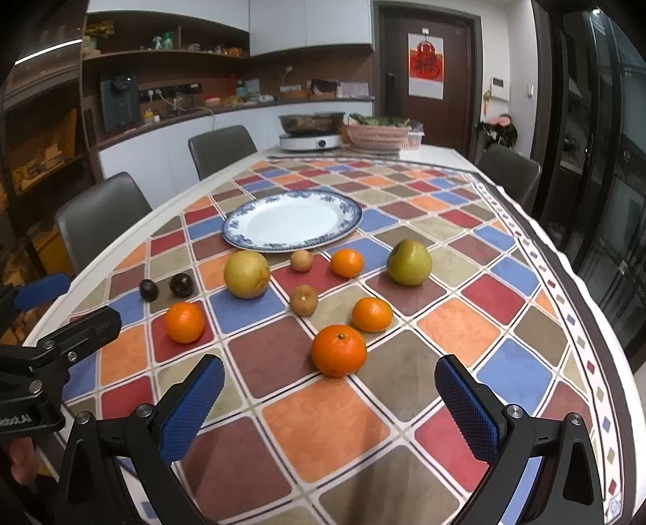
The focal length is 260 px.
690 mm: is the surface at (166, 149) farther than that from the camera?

Yep

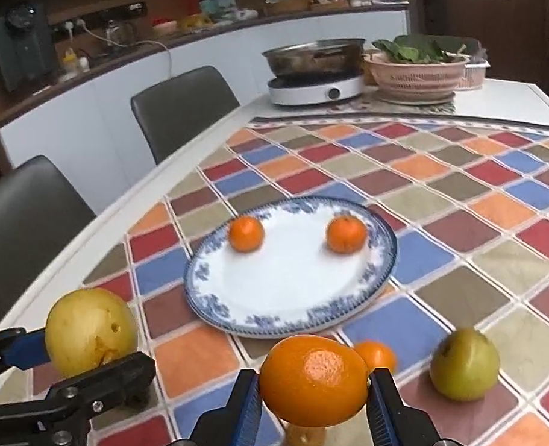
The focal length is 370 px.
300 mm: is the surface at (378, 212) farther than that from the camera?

Yep

